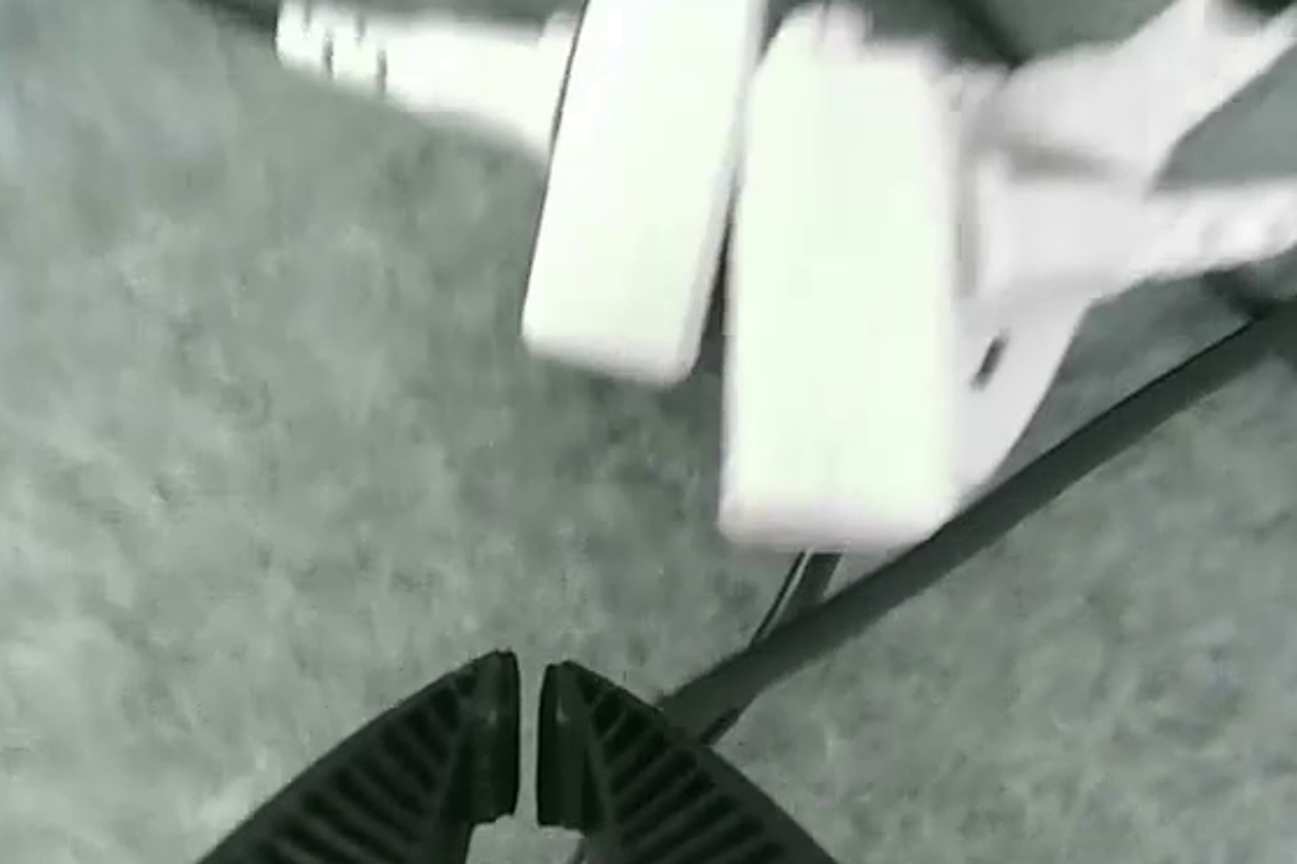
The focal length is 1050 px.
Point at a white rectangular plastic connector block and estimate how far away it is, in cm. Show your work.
Pixel: (839, 376)
Edges: (837, 548), (856, 47)
Apparent size = √((856 − 837)² + (548 − 47)²) = 501 px
True size ≈ 5.1 cm
Distance from the camera = focal length × true size ÷ apparent size = 1050 × 5.1 ÷ 501 = 10.7 cm
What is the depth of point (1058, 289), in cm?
11.8
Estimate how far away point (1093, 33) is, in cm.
14.6
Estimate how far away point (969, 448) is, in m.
0.134
